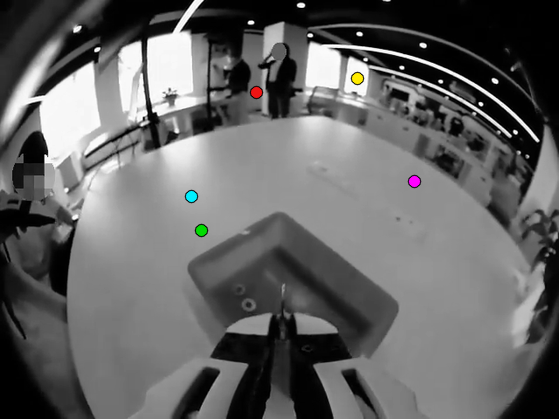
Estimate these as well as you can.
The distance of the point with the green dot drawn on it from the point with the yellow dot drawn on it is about 214.4 inches.
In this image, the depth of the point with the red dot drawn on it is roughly 120.6 inches.
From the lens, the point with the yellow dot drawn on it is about 137.0 inches away.
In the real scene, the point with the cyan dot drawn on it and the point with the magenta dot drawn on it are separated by 23.0 inches, point to point.
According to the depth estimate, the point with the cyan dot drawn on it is 12.6 inches from the camera.
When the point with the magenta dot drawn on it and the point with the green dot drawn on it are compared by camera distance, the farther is the point with the magenta dot drawn on it.
